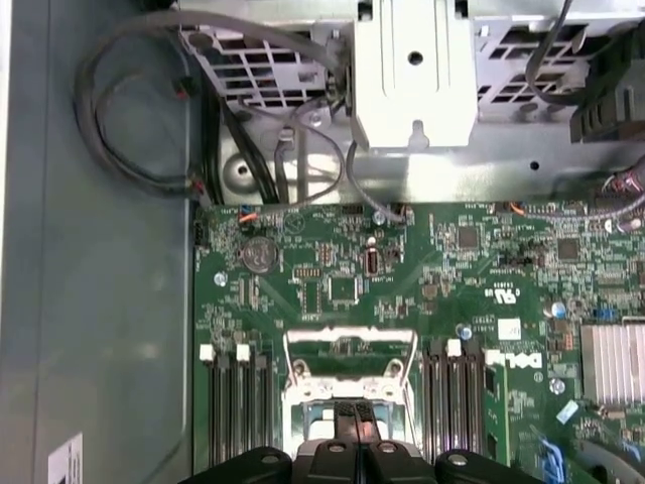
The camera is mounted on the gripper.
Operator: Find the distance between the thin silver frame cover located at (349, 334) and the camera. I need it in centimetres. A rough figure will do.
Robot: 23 cm
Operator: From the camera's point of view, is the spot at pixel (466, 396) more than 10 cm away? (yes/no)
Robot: yes
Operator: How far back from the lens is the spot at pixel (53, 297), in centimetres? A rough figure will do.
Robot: 12 cm
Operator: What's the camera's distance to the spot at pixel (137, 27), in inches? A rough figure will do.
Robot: 5 in
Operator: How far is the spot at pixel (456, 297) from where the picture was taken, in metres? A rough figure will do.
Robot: 0.23 m
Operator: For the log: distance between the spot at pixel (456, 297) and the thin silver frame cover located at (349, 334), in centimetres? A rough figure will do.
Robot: 7 cm
